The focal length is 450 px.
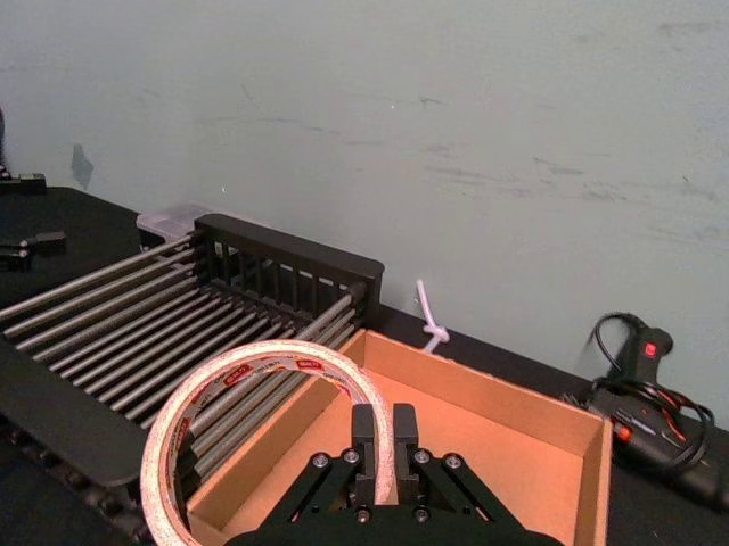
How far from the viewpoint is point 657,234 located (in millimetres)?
350

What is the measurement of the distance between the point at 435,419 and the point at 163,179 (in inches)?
20.63

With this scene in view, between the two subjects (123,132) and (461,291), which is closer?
(461,291)

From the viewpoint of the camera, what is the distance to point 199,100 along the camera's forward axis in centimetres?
54.9

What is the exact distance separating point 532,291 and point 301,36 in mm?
336

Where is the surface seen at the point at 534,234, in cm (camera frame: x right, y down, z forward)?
(14.9, -4.0, 39.8)

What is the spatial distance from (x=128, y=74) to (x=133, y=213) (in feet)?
0.682

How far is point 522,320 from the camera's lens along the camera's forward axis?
0.434m

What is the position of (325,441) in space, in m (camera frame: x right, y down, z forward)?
(-0.031, 0.120, 0.330)

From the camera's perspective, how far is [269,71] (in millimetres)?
478

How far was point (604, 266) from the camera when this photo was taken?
14.92 inches

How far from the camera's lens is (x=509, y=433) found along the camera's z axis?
347 mm

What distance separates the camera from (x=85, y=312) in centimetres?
38.1

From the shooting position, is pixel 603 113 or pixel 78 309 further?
pixel 78 309

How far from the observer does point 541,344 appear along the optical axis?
434 millimetres

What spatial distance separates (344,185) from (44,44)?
577 millimetres

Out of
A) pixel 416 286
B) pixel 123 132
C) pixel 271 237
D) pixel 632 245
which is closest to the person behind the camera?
pixel 632 245

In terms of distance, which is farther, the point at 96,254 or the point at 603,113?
the point at 96,254

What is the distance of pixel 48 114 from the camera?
0.755 meters

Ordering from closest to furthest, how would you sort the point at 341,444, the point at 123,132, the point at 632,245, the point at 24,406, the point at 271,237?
the point at 24,406
the point at 341,444
the point at 632,245
the point at 271,237
the point at 123,132

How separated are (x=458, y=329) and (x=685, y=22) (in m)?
0.310

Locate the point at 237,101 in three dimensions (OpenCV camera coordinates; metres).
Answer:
(-0.150, -0.207, 0.518)

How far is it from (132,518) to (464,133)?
37.6cm
